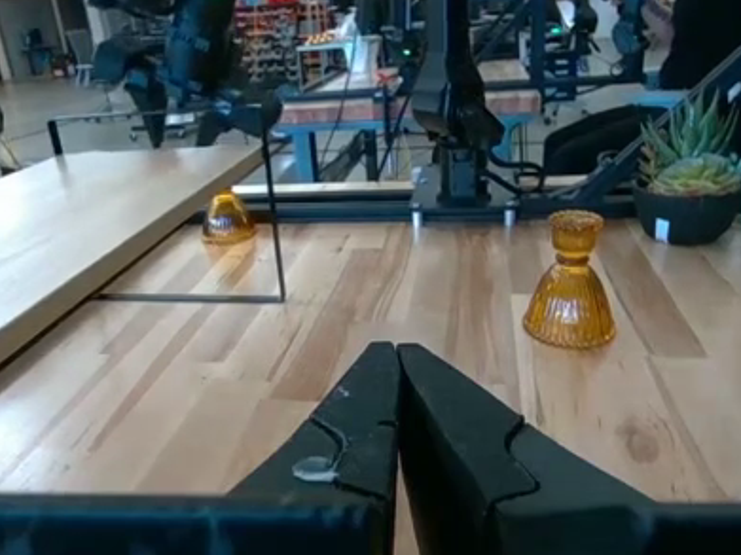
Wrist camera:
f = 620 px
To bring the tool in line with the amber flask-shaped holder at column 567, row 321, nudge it right.
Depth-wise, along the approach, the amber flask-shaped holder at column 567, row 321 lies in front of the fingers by 325 millimeters.
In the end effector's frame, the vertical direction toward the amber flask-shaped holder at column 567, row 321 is down.
